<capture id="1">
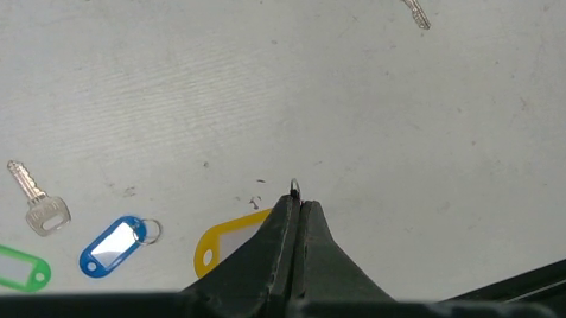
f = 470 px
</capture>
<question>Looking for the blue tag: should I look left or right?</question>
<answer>left</answer>
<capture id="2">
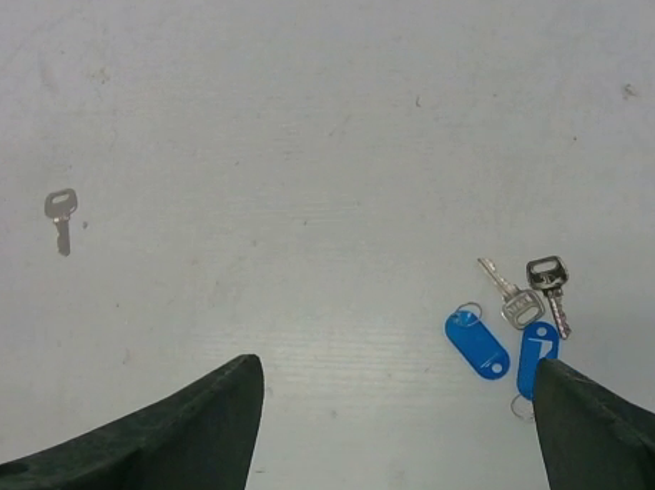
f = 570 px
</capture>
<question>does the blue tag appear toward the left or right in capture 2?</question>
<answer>right</answer>
